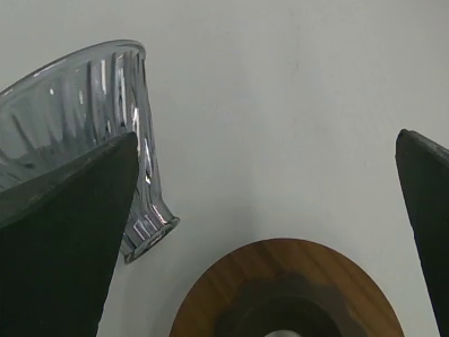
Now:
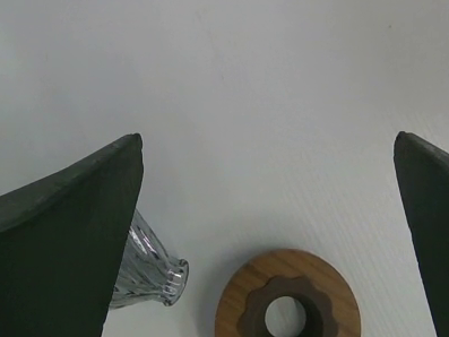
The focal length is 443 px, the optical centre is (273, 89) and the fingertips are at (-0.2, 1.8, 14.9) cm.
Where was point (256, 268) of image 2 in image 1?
[269, 252]
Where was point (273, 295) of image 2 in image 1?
[278, 297]
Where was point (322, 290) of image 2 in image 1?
[356, 317]
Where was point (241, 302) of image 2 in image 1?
[231, 289]
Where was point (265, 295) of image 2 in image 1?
[267, 291]
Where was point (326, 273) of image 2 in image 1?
[367, 294]
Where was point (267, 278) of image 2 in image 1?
[279, 270]
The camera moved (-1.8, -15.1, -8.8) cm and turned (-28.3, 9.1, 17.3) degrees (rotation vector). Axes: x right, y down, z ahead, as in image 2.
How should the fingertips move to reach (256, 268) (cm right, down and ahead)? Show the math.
Same point in image 1: (269, 252)
Lens distortion: small
With the camera's turn undone = (269, 252) rotated by (28.3, -9.1, -17.3) degrees = (214, 34)
Parallax in y = 34 - 268 = -234 px
Pixels from centre = 34 - 89 = -55 px
Depth = (focal length * move down - pixels from centre * move ahead) / parallax = (443 * (-15.1) - (-55) * (-8.8)) / (-234) = (-6689.3 - 484) / (-234) = -7173.3 / (-234) = 30.7 cm
Right of the camera = (x - centre x) * depth / focal length = (256 - 273) * 30.7 / 443 = -1.2 cm
Down from the camera = (y - centre y) * depth / focal length = (268 - 89) * 30.7 / 443 = 12.4 cm
From the fingertips = (right, down, depth) - fingertips = (-1.2, 12.4, 30.7) - (-0.2, 1.8, 14.9) = (-1.0, 10.6, 15.8) cm
Would the fingertips close on that exact spot? no
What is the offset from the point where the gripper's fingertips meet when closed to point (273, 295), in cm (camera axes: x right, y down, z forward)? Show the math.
Same point in image 1: (278, 297)
Lens distortion: small
With the camera's turn undone = (278, 297) rotated by (28.3, -9.1, -17.3) degrees = (234, 68)
Parallax in y = 68 - 295 = -227 px
Pixels from centre = 68 - 89 = -21 px
Depth = (focal length * move down - pixels from centre * move ahead) / parallax = (443 * (-15.1) - (-21) * (-8.8)) / (-227) = (-6689.3 - 184.8) / (-227) = -6874.1 / (-227) = 30.3 cm
Right of the camera = (x - centre x) * depth / focal length = (273 - 273) * 30.3 / 443 = 0.0 cm
Down from the camera = (y - centre y) * depth / focal length = (295 - 89) * 30.3 / 443 = 14.1 cm
From the fingertips = (right, down, depth) - fingertips = (0.0, 14.1, 30.3) - (-0.2, 1.8, 14.9) = (0.2, 12.3, 15.4) cm
Would the fingertips close on that exact spot? no
